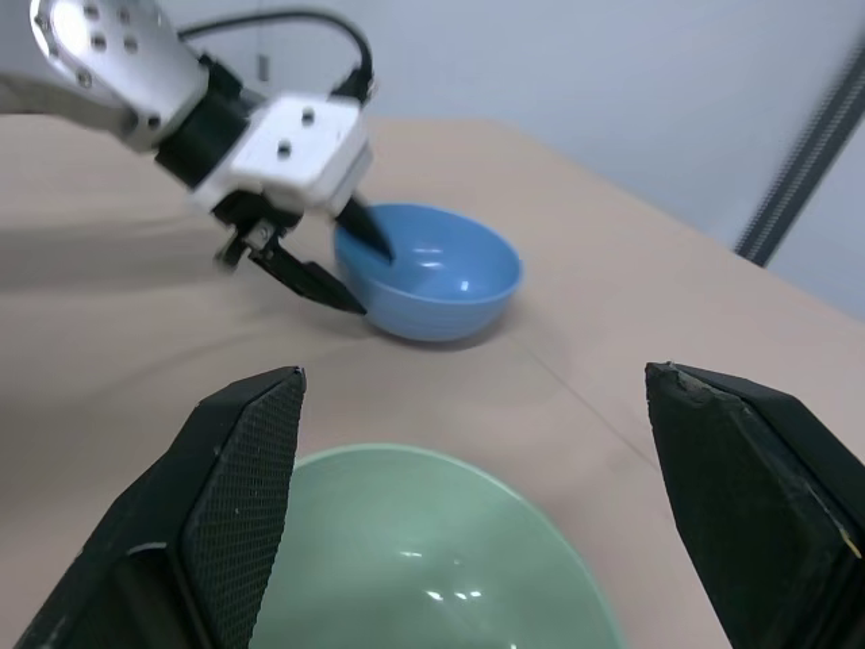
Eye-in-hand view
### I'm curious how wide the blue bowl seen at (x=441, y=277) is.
11.4 cm

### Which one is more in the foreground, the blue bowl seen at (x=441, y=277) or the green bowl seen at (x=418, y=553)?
the green bowl

